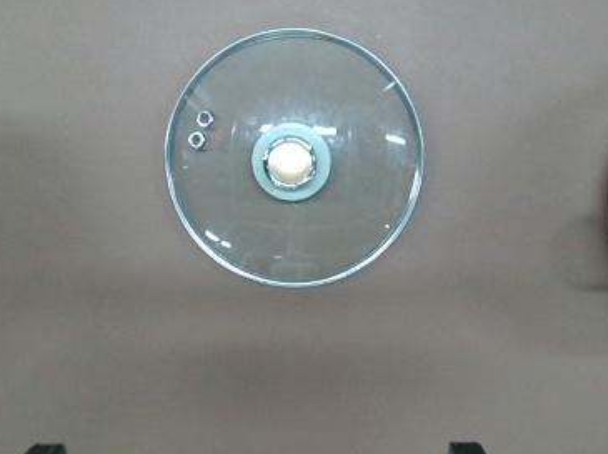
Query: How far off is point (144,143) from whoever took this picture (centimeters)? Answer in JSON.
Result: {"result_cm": 60.2}
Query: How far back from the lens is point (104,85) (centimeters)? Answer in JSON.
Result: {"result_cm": 59.6}
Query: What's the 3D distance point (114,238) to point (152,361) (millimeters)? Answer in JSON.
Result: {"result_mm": 125}
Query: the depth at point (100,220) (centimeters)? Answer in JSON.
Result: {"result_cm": 61.0}
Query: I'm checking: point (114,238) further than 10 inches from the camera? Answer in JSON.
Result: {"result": true}
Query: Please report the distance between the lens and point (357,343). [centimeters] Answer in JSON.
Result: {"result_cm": 62.2}
